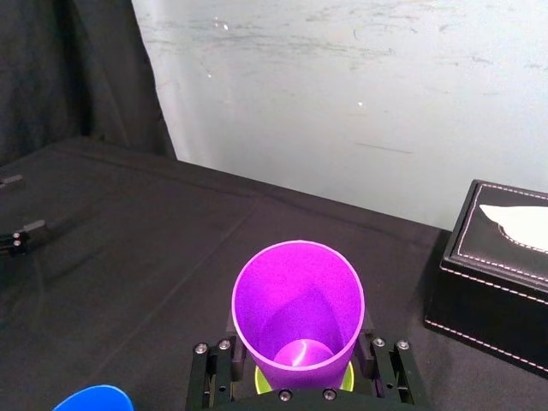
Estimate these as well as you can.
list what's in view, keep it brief Purple cup, black gripper, tissue box, part of a blue object, something yellow-green, dark cloth, pale wall.
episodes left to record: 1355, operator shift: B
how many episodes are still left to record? There are 1355 episodes left to record.
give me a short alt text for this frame A robot gripper holds a purple cup over a dark cloth, with a black tissue box off to the right.
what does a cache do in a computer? It keeps recently or often used data somewhere fast so it can be fetched again quickly.
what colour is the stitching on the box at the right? The stitching is white.
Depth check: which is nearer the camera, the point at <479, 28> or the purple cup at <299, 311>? The purple cup at <299, 311>.
